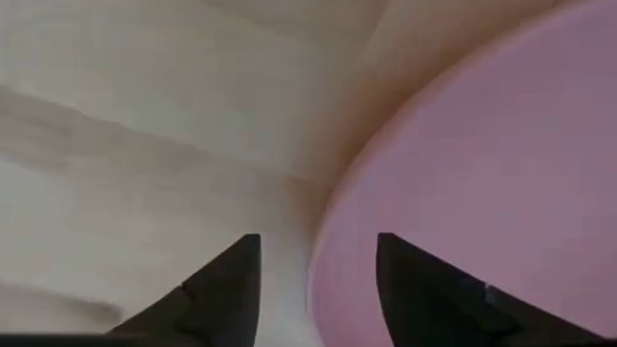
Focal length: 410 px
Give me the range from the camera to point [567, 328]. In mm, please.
Around 63 mm.
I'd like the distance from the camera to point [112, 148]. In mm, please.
Around 155 mm.
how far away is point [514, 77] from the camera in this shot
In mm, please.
Around 139 mm.
